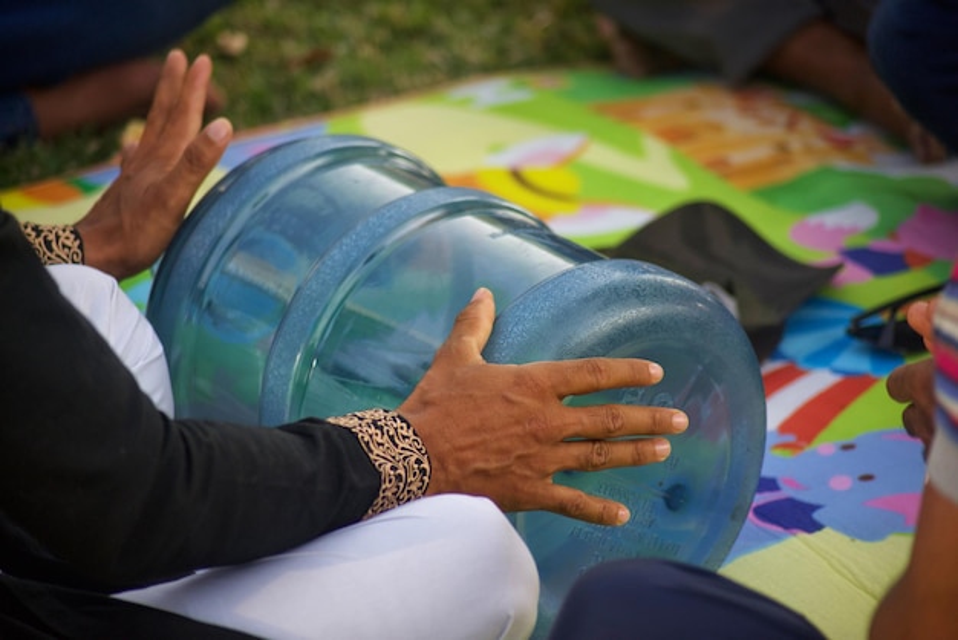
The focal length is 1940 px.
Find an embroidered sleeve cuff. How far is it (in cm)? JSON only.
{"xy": [391, 455], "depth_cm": 127.2}
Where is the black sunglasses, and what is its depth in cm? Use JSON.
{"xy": [891, 325], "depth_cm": 179.8}
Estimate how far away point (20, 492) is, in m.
1.161
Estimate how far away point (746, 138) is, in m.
2.295
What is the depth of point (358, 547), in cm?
125.3
